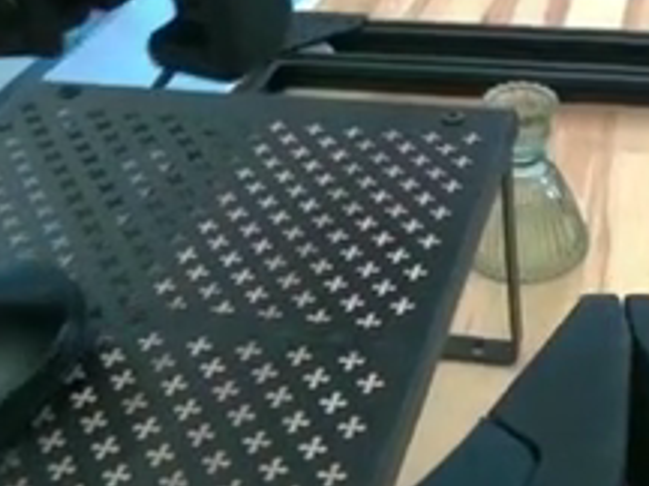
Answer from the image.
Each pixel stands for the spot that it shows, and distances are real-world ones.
Euclidean the spot at (437, 436)–the spot at (620, 256) ... 15.4 centimetres
measured distance the spot at (611, 436) to the spot at (512, 280) ... 37.8 centimetres
closest to lens, the spot at (512, 280) or the spot at (482, 70) ... the spot at (512, 280)
the spot at (437, 436) vs the spot at (611, 436) farther ... the spot at (437, 436)
the spot at (620, 256) or the spot at (623, 313) in front ... the spot at (623, 313)
the spot at (482, 70) / the spot at (88, 358) distance ... 42.7 centimetres
